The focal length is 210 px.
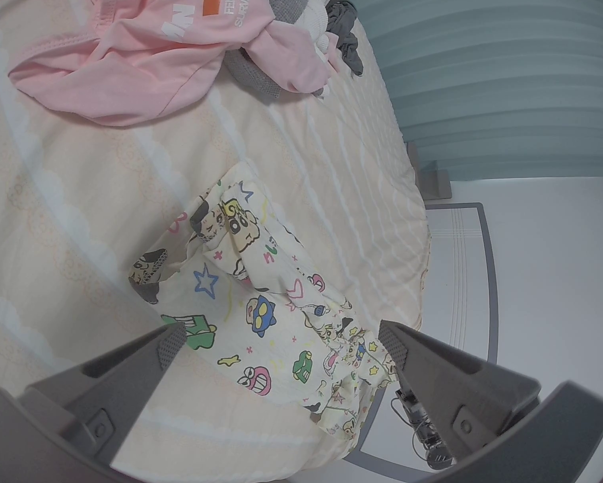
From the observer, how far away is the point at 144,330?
119 mm

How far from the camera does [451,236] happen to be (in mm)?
1064

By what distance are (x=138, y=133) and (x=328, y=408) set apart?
455 millimetres

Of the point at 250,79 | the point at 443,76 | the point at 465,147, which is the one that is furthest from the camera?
the point at 465,147

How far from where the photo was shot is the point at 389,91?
3.489ft

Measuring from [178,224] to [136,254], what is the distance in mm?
38

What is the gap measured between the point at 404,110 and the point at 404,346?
4.994 feet

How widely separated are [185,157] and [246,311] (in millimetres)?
143

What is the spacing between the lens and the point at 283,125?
9.12 inches

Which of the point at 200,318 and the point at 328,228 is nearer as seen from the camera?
the point at 200,318

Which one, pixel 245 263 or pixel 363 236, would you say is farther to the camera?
pixel 363 236

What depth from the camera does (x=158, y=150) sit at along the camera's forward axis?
0.406 ft

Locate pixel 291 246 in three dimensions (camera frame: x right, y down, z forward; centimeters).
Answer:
(-1.1, 0.5, 22.0)

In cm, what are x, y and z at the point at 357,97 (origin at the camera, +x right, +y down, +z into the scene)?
(15.8, -37.7, 46.5)

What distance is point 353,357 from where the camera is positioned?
36.4cm

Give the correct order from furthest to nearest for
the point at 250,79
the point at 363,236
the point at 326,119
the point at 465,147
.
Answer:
the point at 465,147 → the point at 363,236 → the point at 326,119 → the point at 250,79

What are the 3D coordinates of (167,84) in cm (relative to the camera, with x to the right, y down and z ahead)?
(-9.8, -11.6, 10.8)

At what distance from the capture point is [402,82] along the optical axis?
987 millimetres

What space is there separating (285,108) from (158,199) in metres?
0.197

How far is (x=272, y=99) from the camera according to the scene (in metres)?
0.214

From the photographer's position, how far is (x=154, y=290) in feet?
0.349

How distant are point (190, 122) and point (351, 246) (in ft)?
1.103

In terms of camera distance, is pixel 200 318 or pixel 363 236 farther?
pixel 363 236
